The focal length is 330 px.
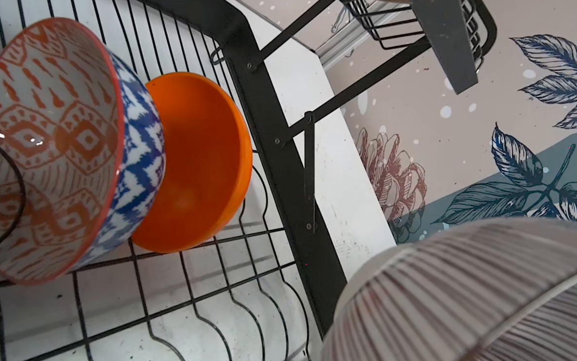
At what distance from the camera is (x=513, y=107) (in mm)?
612

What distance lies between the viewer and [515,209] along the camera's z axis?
0.608 meters

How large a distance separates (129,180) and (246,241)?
18.6cm

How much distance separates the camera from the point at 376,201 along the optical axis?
0.701 metres

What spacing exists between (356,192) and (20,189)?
0.525 meters

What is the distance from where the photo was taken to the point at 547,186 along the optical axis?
0.577m

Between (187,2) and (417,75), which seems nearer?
(187,2)

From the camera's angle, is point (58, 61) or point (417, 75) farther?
point (417, 75)

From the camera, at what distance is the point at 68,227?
0.197 m

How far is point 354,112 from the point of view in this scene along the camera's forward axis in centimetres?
81.8

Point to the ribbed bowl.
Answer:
(504, 347)

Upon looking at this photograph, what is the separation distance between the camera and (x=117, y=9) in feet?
1.014

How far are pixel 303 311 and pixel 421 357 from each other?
0.308 metres

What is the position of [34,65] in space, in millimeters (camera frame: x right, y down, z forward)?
(-135, -57, 187)

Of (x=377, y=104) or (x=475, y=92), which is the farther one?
(x=377, y=104)

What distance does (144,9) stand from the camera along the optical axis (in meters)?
0.343

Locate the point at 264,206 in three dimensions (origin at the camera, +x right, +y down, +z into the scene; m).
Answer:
(-0.025, 0.026, 0.364)

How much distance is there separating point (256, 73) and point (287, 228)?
17.3cm
